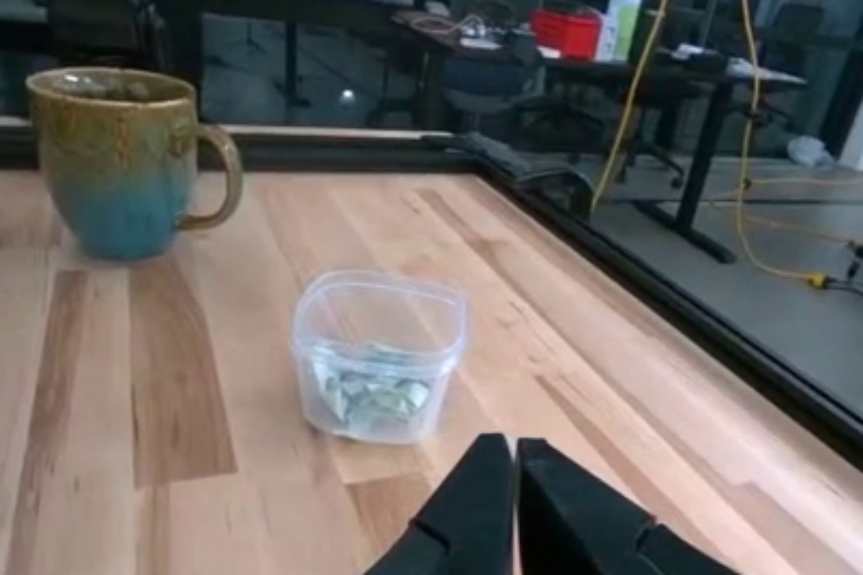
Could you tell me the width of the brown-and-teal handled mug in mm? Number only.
121
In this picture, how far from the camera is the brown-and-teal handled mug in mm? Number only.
415
